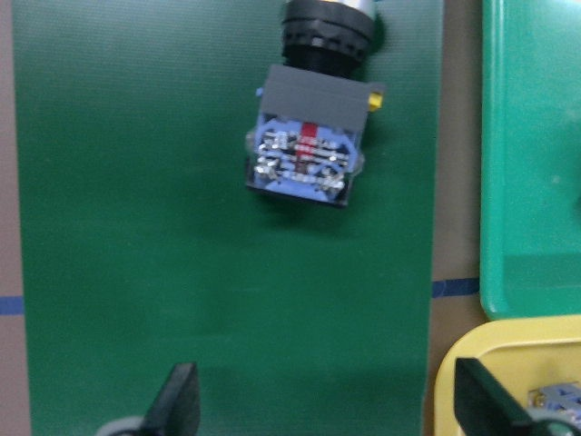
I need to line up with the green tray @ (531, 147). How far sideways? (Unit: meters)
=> Estimate: 0.12 meters right.
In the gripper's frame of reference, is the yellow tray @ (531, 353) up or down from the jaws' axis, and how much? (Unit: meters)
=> You'd move 0.03 meters down.
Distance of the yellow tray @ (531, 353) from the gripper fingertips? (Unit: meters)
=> Roughly 0.16 meters.
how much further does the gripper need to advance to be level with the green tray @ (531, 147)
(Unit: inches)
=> 3 inches.
